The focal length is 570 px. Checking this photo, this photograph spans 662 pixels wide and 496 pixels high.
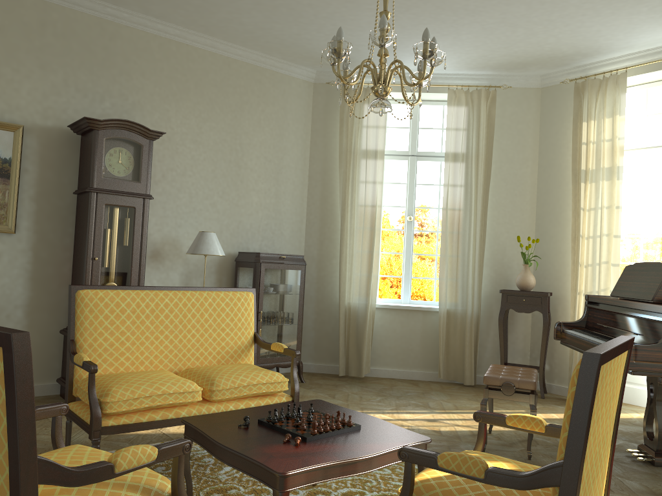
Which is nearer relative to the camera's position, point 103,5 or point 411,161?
point 103,5

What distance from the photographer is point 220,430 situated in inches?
105

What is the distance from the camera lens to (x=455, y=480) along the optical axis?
1.98 metres

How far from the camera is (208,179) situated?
609cm

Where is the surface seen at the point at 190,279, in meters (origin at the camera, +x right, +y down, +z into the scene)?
(-1.46, 0.33, 5.97)

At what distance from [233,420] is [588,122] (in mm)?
5009

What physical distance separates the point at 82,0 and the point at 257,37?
5.47 feet

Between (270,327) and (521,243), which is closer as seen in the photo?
(270,327)

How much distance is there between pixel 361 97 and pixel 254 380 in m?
4.15

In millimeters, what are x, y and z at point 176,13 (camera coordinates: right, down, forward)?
(-1469, -2229, 5439)

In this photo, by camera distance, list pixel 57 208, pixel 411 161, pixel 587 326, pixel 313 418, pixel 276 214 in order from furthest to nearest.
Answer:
pixel 411 161
pixel 276 214
pixel 57 208
pixel 587 326
pixel 313 418

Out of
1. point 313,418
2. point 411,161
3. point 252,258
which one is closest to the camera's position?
point 313,418

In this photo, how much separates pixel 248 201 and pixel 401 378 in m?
2.71

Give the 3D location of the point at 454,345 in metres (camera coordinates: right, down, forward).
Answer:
(1.42, 1.11, 6.56)

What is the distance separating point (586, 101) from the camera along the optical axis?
20.0 ft

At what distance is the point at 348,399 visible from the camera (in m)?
5.55

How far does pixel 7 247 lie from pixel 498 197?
509 cm

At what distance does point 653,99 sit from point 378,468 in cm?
539

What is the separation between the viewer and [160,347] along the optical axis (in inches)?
147

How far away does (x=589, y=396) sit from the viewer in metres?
1.61

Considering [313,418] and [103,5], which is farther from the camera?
[103,5]

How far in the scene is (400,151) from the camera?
713cm

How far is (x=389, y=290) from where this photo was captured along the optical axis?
23.3 feet
